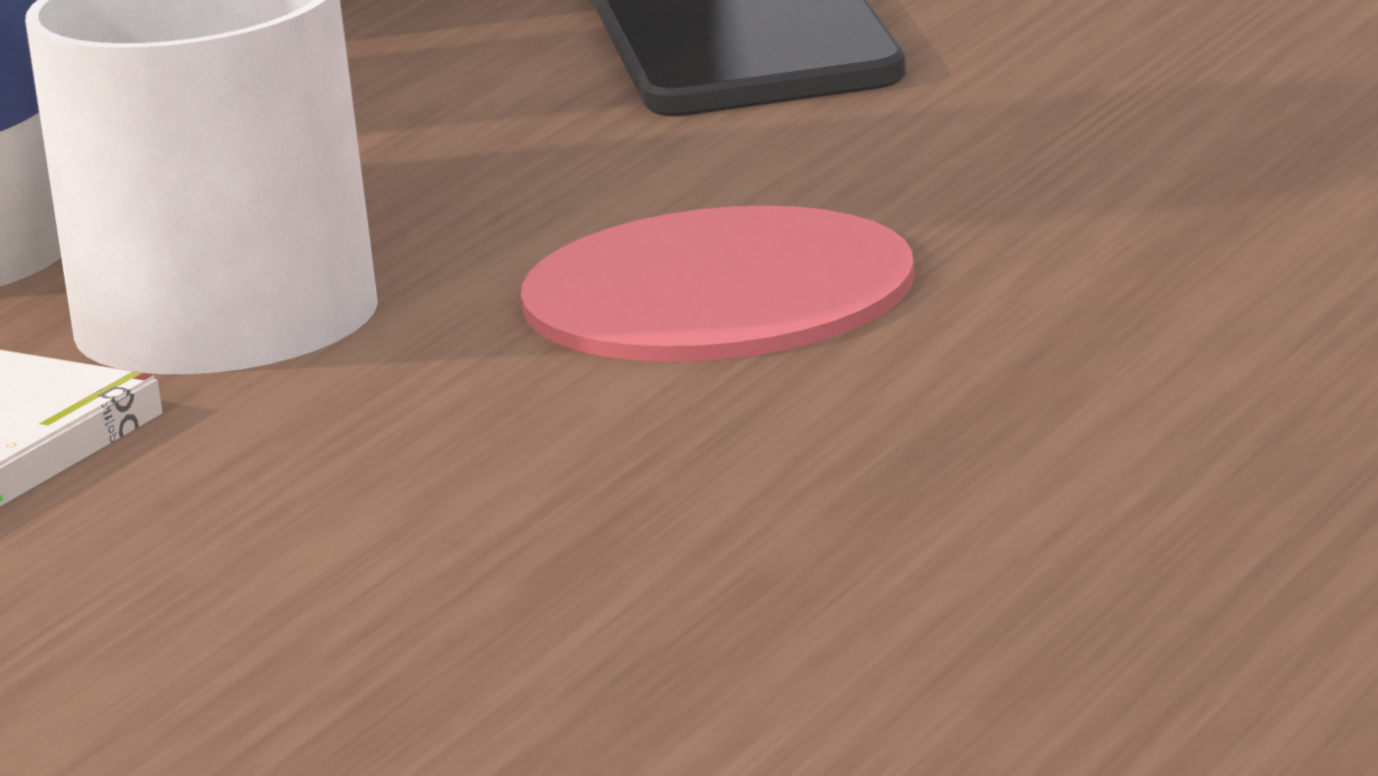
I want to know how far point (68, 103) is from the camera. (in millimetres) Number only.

1099

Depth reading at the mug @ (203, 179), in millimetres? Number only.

1094

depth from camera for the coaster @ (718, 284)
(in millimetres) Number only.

1125

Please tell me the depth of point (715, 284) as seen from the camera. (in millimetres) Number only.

1125

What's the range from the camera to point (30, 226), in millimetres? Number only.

1187

